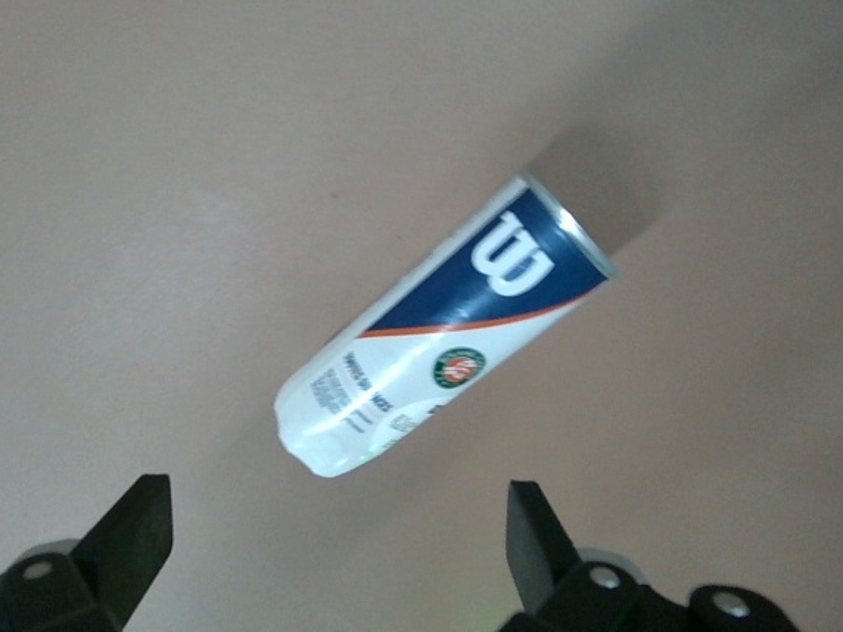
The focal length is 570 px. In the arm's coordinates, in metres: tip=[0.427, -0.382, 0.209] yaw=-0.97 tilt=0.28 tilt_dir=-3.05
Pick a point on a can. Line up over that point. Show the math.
Can: at (447, 329)
Spot straight below the gripper: (395, 318)
Offset right in the picture ≈ 0.027 m
Offset up in the picture ≈ -0.001 m
Picture right, in the arm's axes = (cos(yaw), sin(yaw)) = (cos(-0.97), sin(-0.97)) = (0.565, -0.825)
Picture up, in the arm's axes = (-sin(yaw), cos(yaw)) = (0.825, 0.565)
Move = offset right * picture right + offset up * picture up = 0.027 * (0.565, -0.825) + (-0.001) * (0.825, 0.565) = (0.014, -0.023) m
Goal = tip + move = (0.427, -0.382) + (0.014, -0.023) = (0.441, -0.405) m
Length of the move = sqrt(0.014^2 + (-0.023)^2) = 0.027 m
Already lined up (within 0.02 m)? 0.027 >= 0.02, so no
